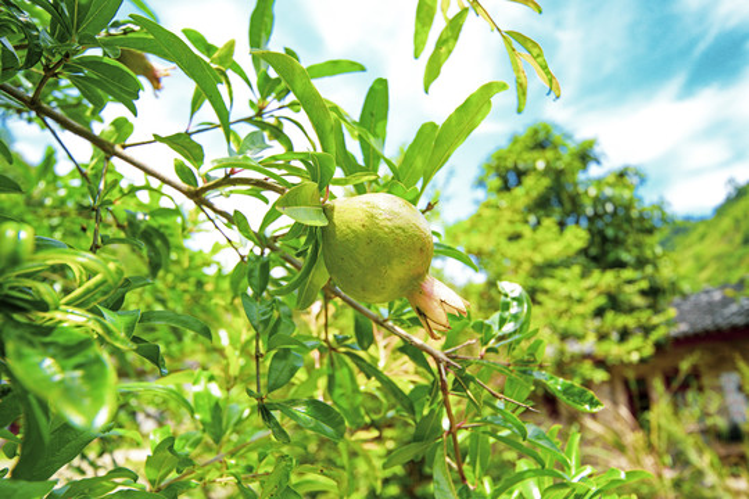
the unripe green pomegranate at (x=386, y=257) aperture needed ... 5 cm.
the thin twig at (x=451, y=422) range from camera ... 39 cm.
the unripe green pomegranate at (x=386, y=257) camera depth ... 32 cm.
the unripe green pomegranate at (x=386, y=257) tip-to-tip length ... 8 cm.
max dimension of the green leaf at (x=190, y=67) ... 8 cm.
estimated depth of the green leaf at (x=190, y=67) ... 35 cm.
